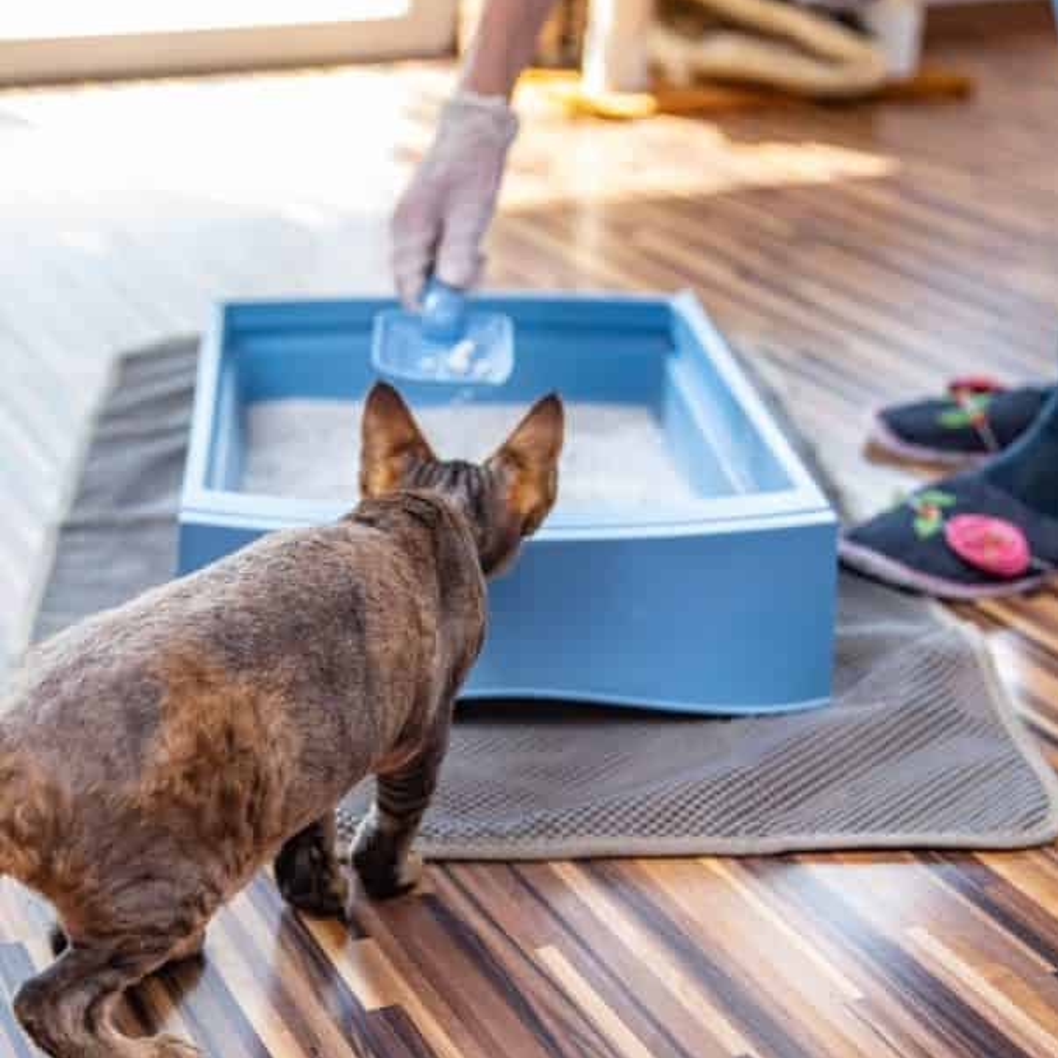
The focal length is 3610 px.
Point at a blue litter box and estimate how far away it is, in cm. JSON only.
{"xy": [594, 557], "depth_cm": 232.5}
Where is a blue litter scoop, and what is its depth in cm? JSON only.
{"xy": [443, 341], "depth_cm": 260.9}
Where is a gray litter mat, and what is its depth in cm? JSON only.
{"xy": [631, 767], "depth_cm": 232.0}
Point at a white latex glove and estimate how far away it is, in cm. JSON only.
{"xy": [452, 195], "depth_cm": 253.9}
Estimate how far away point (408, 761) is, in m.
2.12
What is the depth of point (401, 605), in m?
2.07
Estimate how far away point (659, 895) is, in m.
2.20
